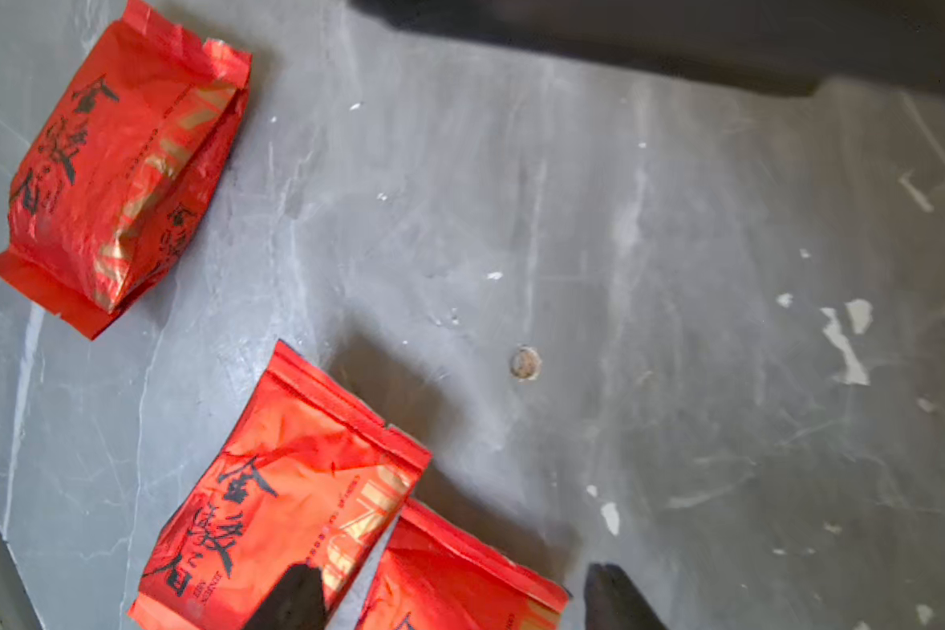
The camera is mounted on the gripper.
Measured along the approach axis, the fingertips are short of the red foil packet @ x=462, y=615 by 3.9 cm.
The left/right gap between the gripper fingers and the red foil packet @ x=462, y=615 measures 0.5 cm right.
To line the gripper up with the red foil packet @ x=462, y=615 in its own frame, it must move 6.4 cm down.
